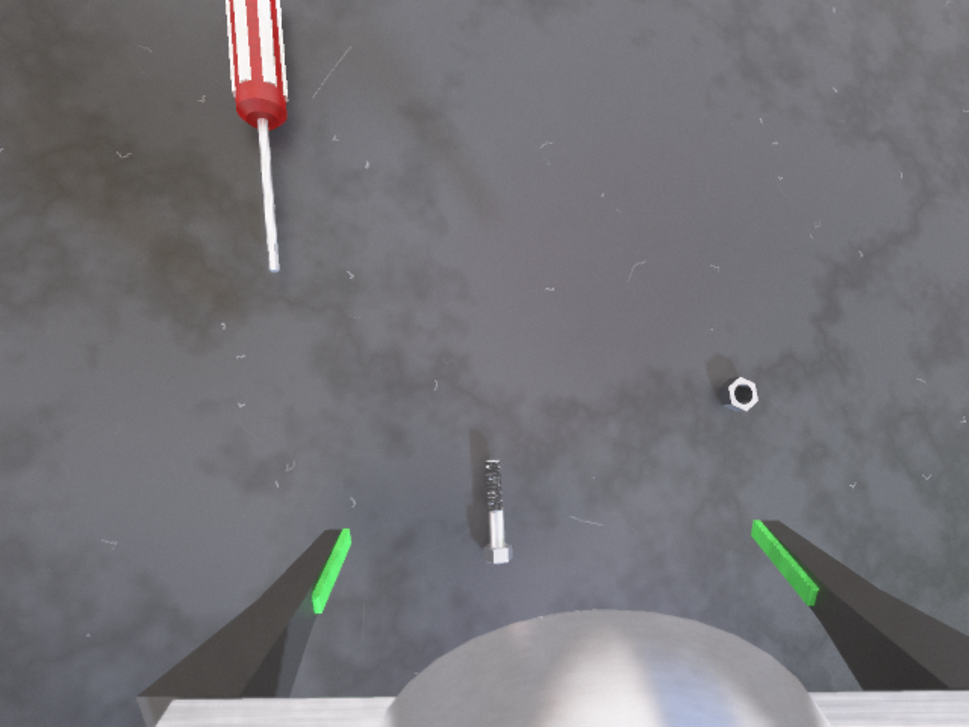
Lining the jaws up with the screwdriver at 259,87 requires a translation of 10.1 cm to the left and 12.6 cm up.
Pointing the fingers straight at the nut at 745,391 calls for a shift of 9.5 cm to the right and 0.9 cm up.
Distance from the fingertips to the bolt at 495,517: 4.9 cm.
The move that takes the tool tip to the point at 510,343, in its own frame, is 0.8 cm to the left, 3.2 cm up and 7.8 cm forward.
